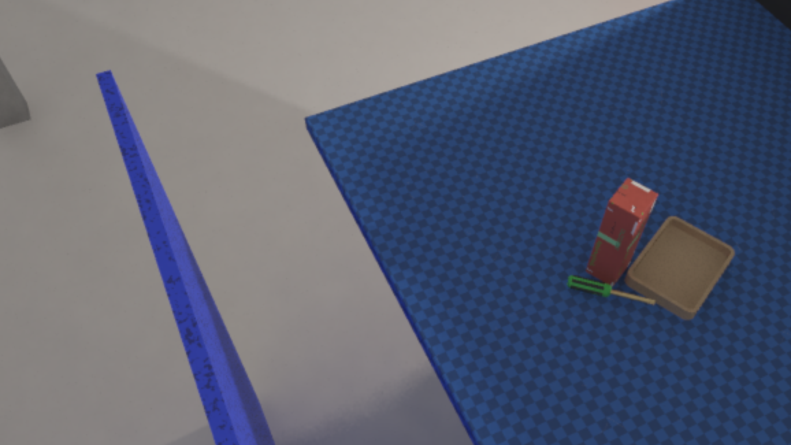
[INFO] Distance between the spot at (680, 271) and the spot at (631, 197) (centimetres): 19 centimetres
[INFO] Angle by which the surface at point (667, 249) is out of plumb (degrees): 90 deg
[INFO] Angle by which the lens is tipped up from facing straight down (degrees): 37 deg
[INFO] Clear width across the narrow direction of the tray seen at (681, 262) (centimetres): 9 centimetres
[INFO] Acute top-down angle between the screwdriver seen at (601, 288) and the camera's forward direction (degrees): 69 deg
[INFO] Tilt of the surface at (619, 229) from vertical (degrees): 0 deg
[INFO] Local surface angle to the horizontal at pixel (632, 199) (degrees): 0 deg
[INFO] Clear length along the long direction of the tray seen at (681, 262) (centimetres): 13 centimetres
